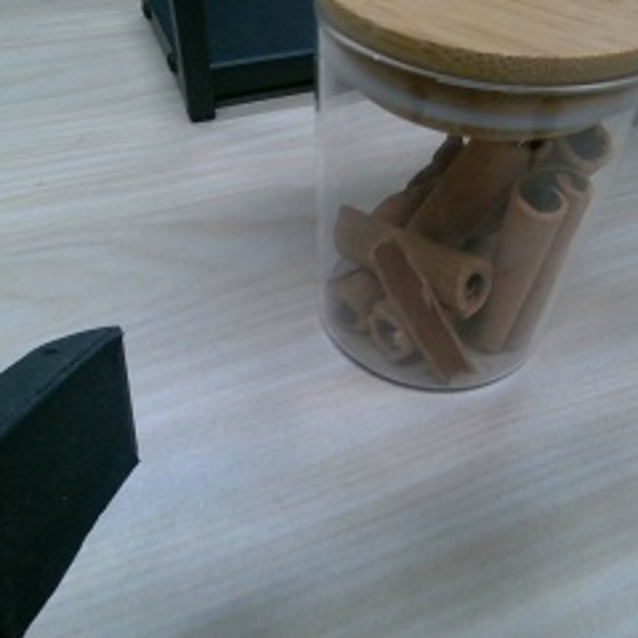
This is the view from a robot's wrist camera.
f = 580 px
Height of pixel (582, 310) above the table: 0 centimeters
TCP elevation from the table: 4 centimeters
